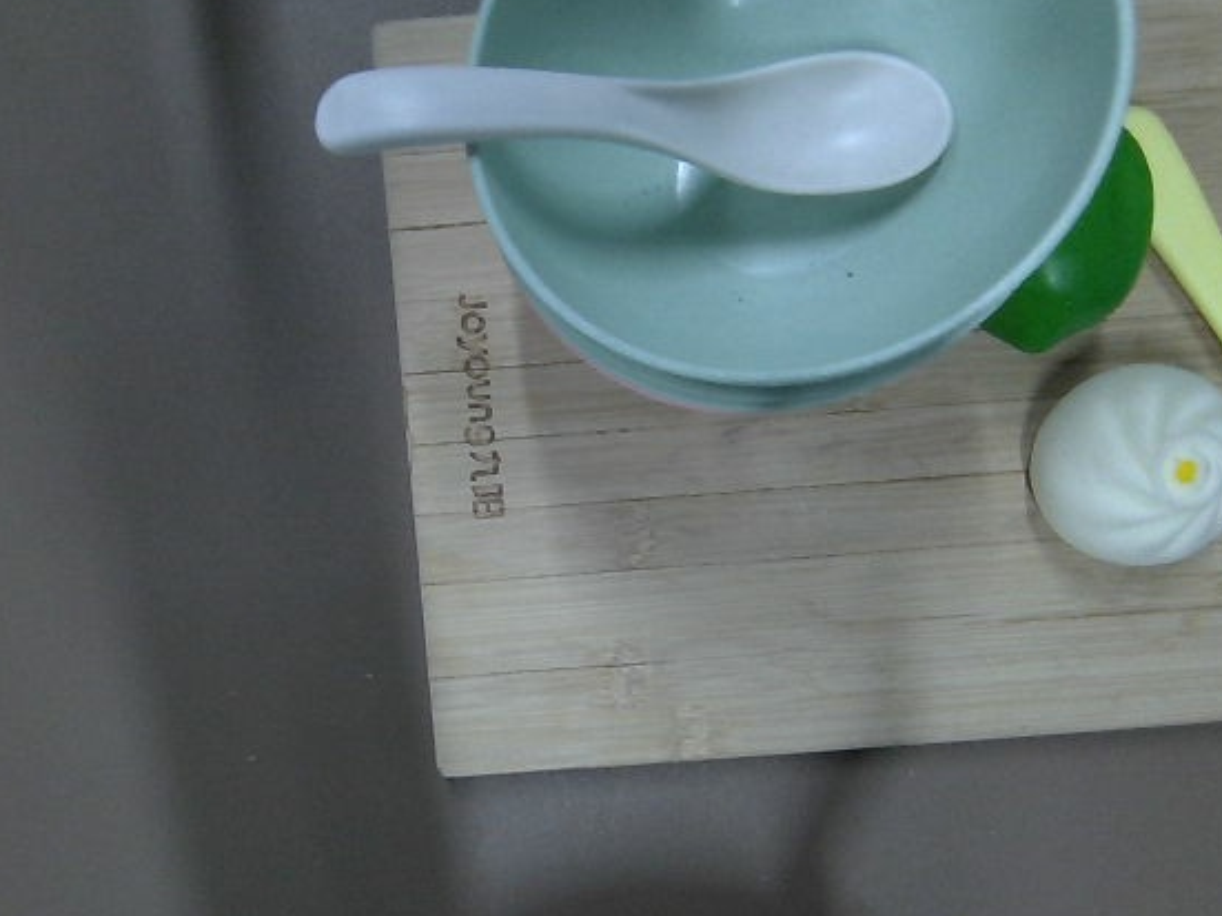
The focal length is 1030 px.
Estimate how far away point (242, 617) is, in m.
0.347
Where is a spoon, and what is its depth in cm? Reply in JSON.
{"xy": [788, 182], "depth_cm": 24.4}
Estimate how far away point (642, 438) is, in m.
0.323
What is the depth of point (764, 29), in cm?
25.9
